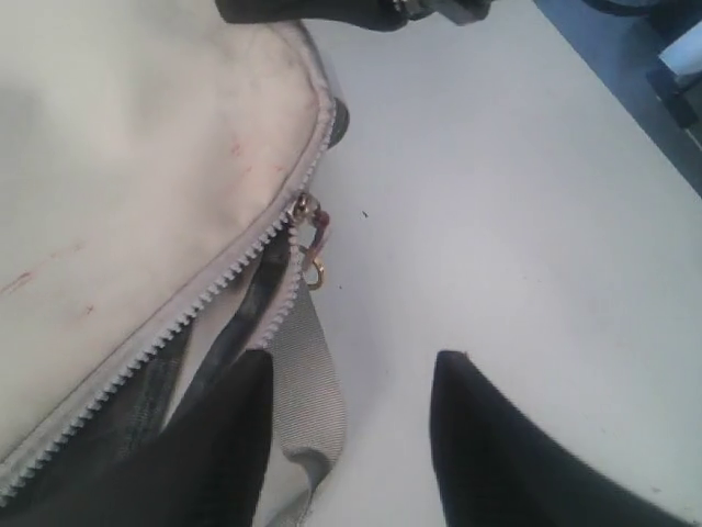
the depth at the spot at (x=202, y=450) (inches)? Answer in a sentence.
Seen from the camera, the spot at (x=202, y=450) lies at a depth of 3.0 in.
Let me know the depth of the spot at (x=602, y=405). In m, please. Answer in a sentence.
The spot at (x=602, y=405) lies at roughly 0.334 m from the camera.
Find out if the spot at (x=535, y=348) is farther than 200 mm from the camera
yes
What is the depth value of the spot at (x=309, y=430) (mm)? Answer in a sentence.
From where the picture was taken, the spot at (x=309, y=430) is about 250 mm away.
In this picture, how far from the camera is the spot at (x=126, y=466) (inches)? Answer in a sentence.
From the viewpoint of this photo, the spot at (x=126, y=466) is 2.9 in away.
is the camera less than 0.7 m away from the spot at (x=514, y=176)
yes
